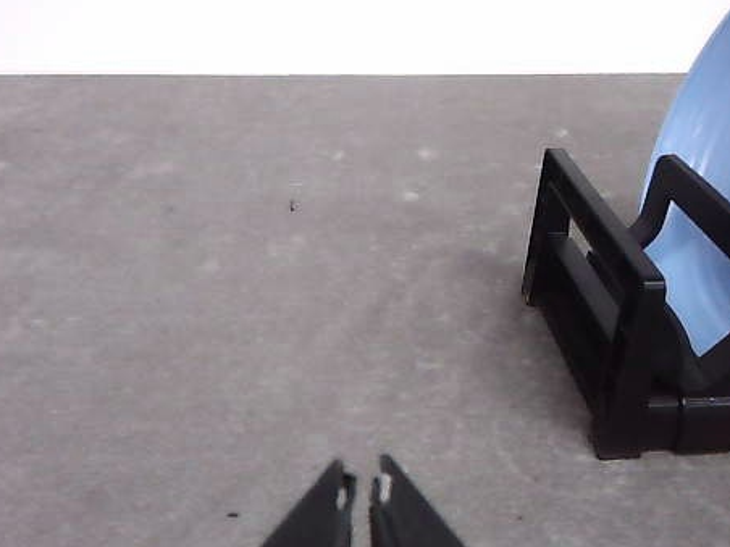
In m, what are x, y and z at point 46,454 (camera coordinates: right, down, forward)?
(-0.123, 0.070, 0.281)

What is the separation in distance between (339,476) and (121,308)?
0.279 m

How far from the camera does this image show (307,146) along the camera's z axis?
0.554 m

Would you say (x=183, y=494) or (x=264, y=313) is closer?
(x=183, y=494)

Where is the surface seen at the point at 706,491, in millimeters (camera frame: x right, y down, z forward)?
(125, 80, 268)

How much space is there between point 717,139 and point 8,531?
0.348 m

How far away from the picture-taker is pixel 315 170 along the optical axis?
0.515m

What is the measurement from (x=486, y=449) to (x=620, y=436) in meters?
0.050

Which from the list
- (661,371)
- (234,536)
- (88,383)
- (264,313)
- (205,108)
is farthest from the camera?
(205,108)

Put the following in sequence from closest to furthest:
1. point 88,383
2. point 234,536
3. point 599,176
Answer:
1. point 234,536
2. point 88,383
3. point 599,176

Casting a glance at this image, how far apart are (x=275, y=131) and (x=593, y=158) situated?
24.1cm

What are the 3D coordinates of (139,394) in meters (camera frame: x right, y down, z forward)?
(-0.096, 0.052, 0.311)

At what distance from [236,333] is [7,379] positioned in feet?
0.331

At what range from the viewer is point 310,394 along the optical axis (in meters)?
0.312

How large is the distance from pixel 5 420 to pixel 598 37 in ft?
2.004

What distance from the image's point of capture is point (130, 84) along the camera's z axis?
0.680 metres

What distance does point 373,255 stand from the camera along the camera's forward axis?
415mm

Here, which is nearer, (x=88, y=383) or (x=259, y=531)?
(x=259, y=531)

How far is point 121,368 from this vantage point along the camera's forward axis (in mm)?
326

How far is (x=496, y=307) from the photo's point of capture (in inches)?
14.56

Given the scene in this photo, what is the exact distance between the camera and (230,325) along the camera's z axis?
35.5 centimetres

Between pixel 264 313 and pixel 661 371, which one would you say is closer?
pixel 661 371

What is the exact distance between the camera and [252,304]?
1.218ft
